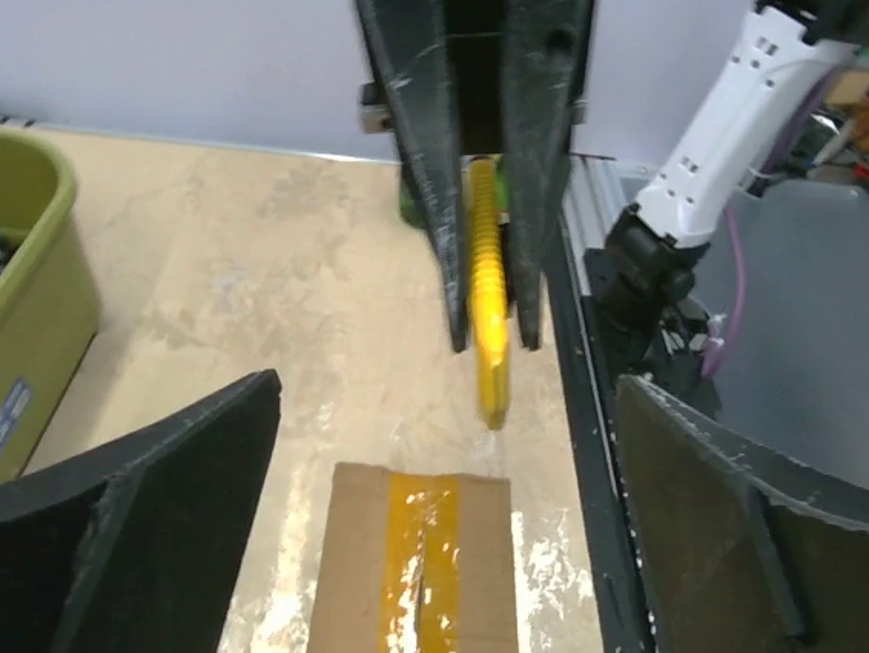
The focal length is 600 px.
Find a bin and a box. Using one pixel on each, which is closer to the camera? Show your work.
Bin: pixel (40, 314), depth: about 43.1 cm
Box: pixel (415, 576), depth: about 32.7 cm
Comparison: 32.7 < 43.1
Closer: box
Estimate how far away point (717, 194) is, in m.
0.509
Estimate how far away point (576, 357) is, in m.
0.634
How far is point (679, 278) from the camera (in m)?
0.557
